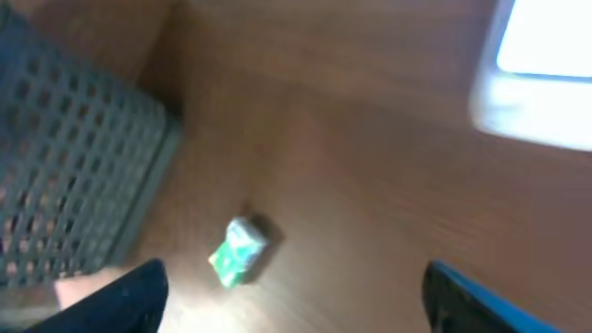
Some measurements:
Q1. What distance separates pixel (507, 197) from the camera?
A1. Roughly 242 millimeters

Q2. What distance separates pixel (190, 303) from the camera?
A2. Roughly 431 millimeters

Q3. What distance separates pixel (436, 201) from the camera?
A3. Roughly 273 millimeters

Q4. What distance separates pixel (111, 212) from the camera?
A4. Roughly 510 millimeters

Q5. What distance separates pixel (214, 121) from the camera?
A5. Roughly 510 millimeters

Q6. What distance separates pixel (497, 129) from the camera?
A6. Roughly 259 millimeters

